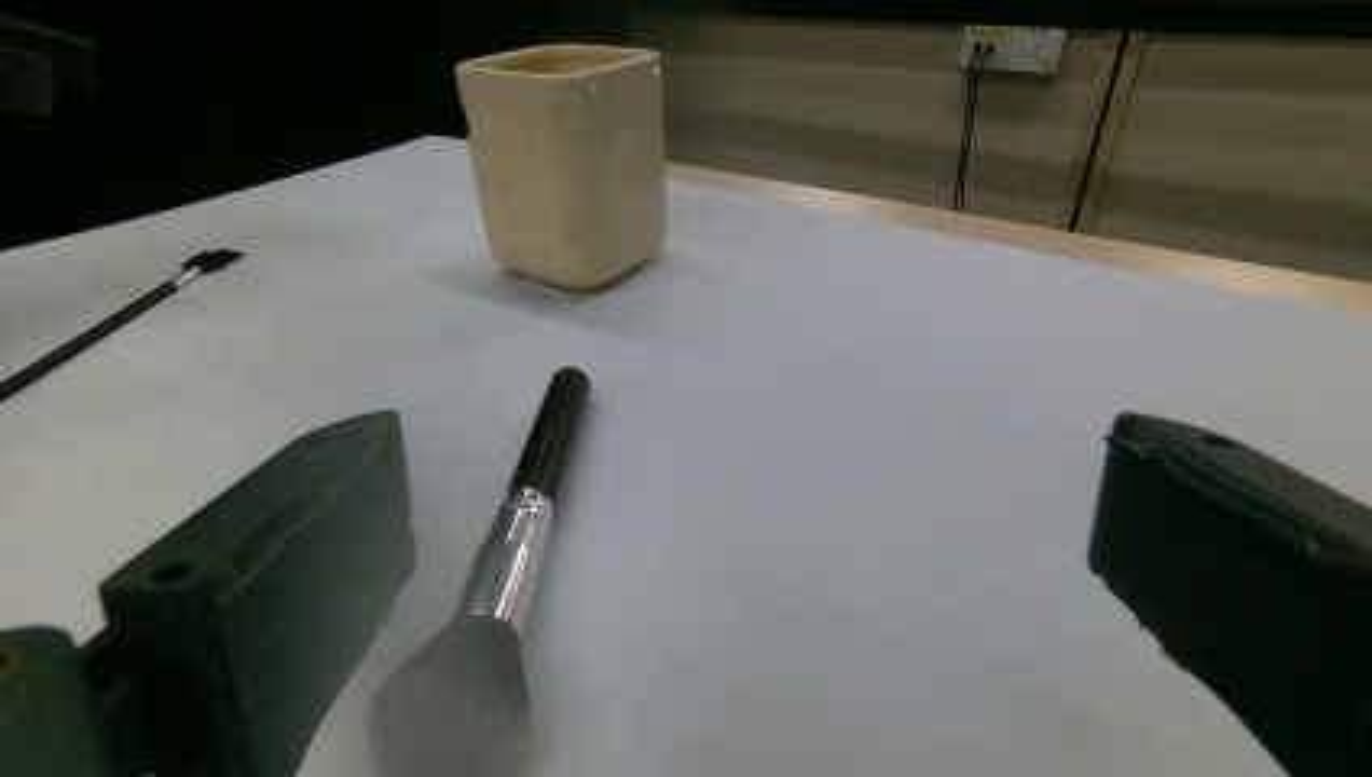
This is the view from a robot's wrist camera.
The vector from the makeup brush at [451, 704] to the cream square cup at [558, 101] has a length of 25.0cm.
Depth-wise, of the makeup brush at [451, 704] and the cream square cup, the nearer is the makeup brush.
A gripper closing on the cream square cup needs an opening of about 9.6cm.
